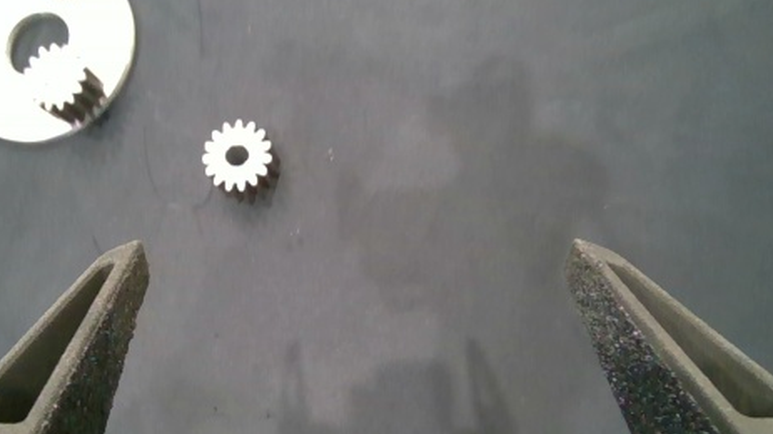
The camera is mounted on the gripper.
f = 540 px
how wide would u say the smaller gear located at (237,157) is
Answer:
3.9 cm
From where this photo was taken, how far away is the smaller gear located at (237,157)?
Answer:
32.6 cm
